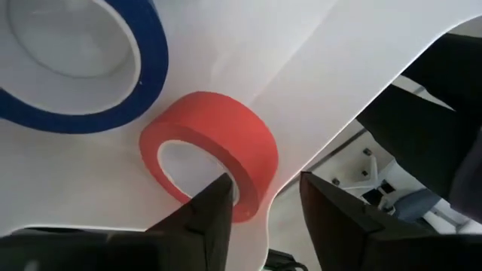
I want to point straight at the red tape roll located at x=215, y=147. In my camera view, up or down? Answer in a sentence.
To be aimed dead at the red tape roll located at x=215, y=147, I should move in my camera view up.
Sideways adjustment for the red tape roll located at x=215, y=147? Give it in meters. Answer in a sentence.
The side-to-side move that centers the gripper on the red tape roll located at x=215, y=147 is 0.020 meters left.
